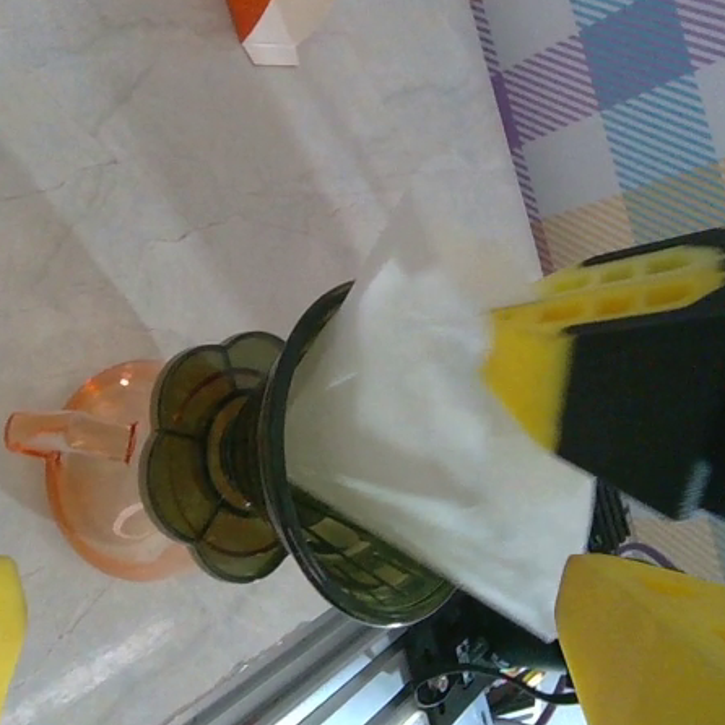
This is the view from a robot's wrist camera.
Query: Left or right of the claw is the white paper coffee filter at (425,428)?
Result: Hmm, right.
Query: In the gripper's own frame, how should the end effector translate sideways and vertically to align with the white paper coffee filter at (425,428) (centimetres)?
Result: Go 3.6 centimetres right and 2.0 centimetres down.
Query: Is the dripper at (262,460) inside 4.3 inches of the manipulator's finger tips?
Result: yes
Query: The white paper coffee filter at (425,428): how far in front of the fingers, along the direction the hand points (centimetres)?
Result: Roughly 7.4 centimetres ahead of the tips.
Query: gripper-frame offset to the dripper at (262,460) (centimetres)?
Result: Shift 0.6 centimetres left, 2.8 centimetres down and 7.1 centimetres forward.
